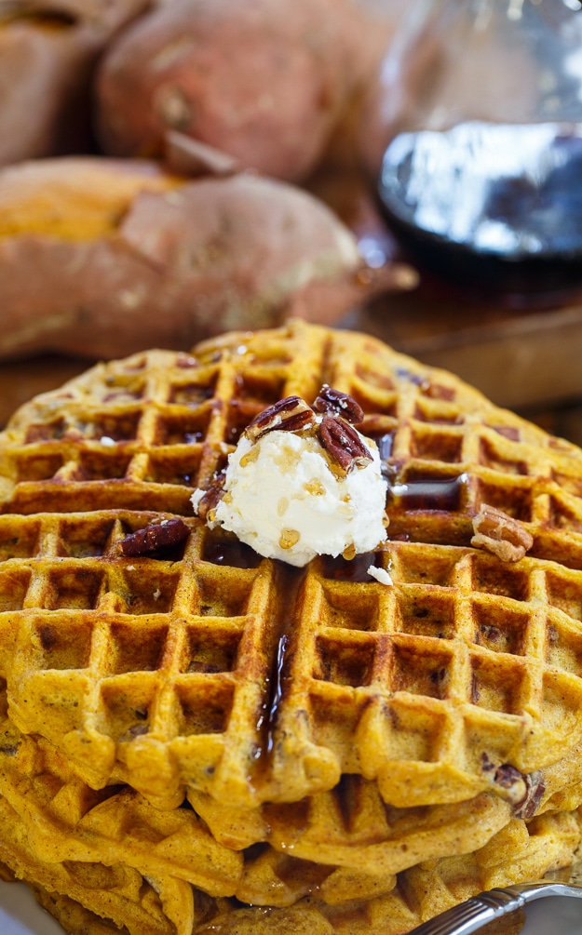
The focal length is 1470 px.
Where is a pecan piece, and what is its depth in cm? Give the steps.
Location: (155, 538)
Edge pixels: (121, 549), (187, 527)
Size in the image = √((187 − 121)² + (549 − 527)²) = 70 px
Real size ≈ 2.1 cm
Depth = focal length × real size ÷ size in the image = 1470 × 2.1 ÷ 70 = 44.1 cm
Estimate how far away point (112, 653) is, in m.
0.422
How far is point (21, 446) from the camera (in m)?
0.487
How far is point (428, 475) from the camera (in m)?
0.475
